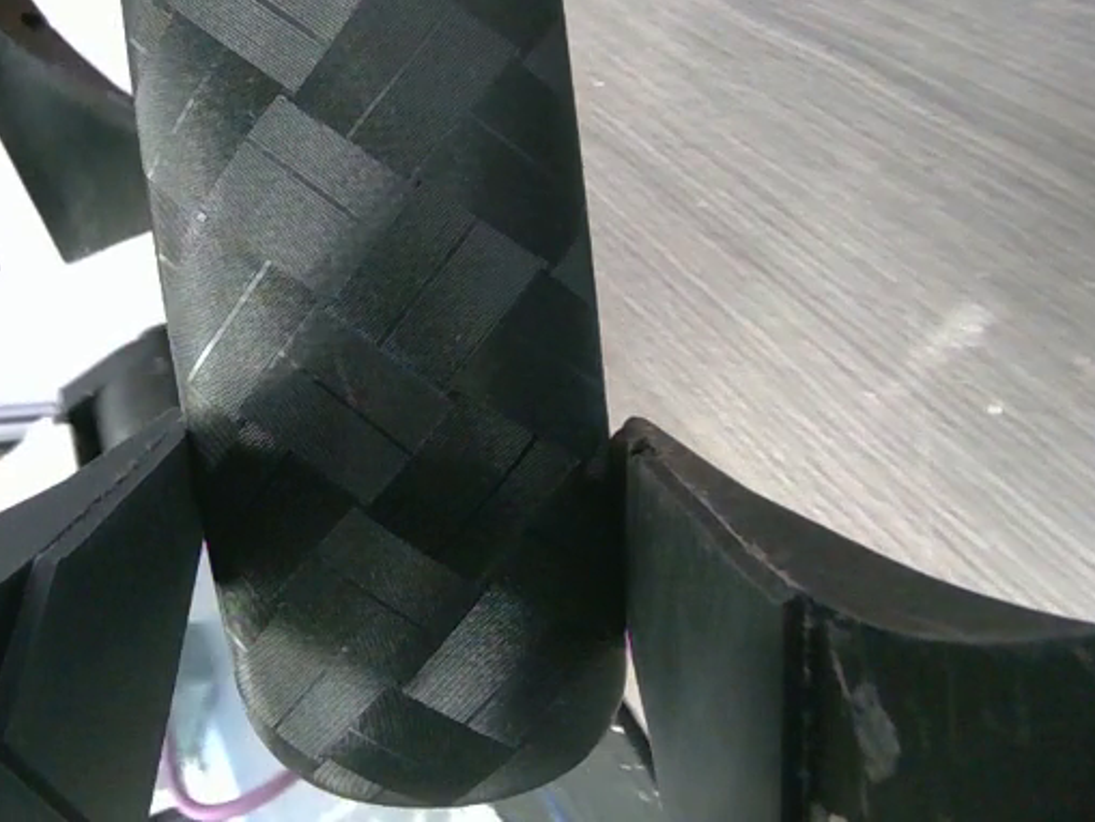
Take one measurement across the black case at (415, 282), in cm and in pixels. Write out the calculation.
Physical size ≈ 5.8 cm
Edge pixels: (168, 314), (591, 260)
Apparent size = √((591 − 168)² + (314 − 260)²) = 426 px
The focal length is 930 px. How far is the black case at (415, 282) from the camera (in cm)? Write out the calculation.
Distance = focal length × physical size / apparent size = 930 × 5.8 / 426 = 12.7 cm
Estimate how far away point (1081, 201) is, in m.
0.201
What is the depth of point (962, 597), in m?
0.077
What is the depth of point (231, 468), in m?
0.128
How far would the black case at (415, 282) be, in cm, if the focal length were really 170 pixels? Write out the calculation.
Distance = focal length × physical size / apparent size = 170 × 5.8 / 426 = 2.3 cm
